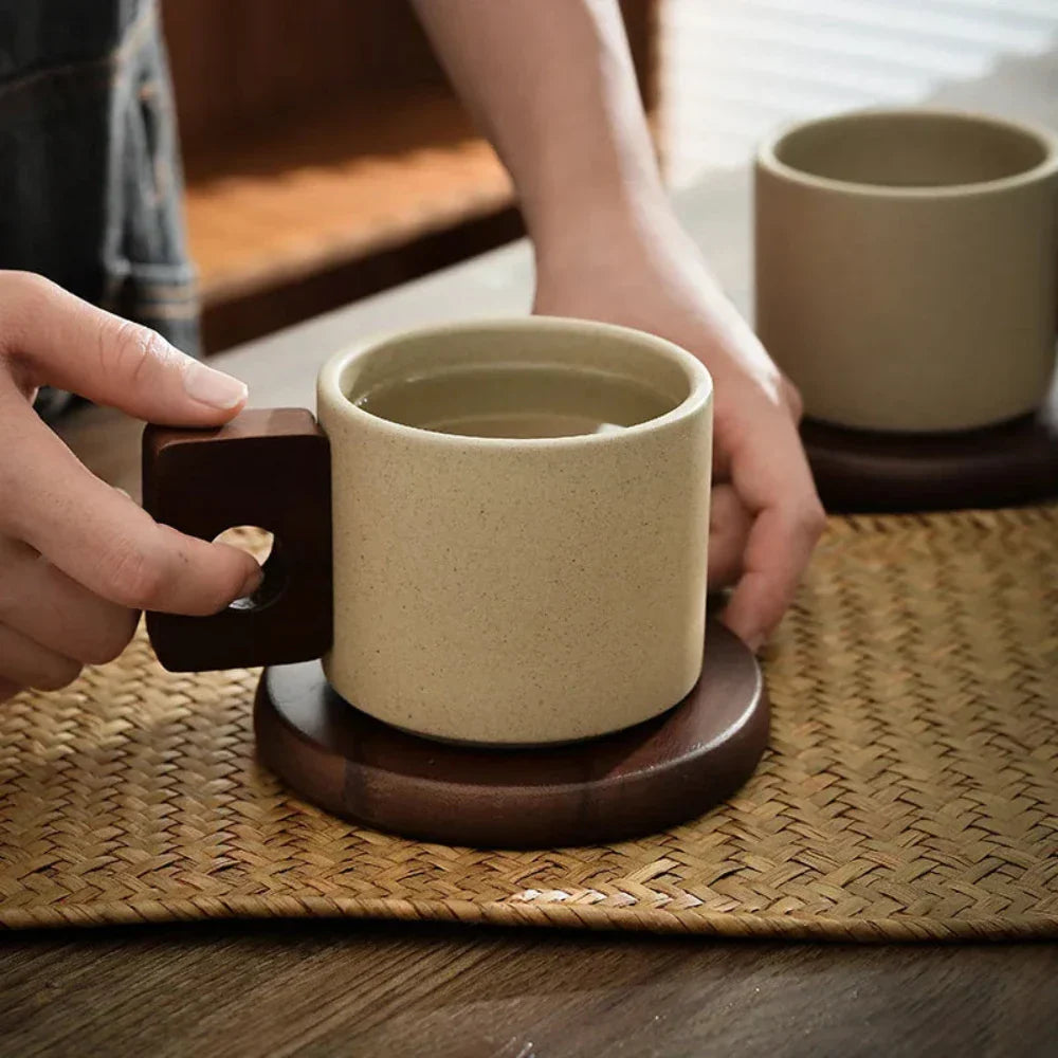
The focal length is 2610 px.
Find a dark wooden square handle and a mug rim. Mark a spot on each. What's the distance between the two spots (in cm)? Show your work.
Dark wooden square handle: at (255, 495), depth ≈ 55.3 cm
Mug rim: at (513, 325), depth ≈ 60.0 cm
Offset in the image plane ≈ 6.7 cm
Depth offset = 60.0 - 55.3 = 4.7 cm
Straight-line distance = √(offset in the image plane² + depth offset²) = √(6.7² + 4.7²) = 8.2 cm
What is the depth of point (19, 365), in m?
0.569
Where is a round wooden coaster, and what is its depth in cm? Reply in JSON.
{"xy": [516, 779], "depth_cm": 56.1}
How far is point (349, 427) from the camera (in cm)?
55.1
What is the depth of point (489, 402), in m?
0.602
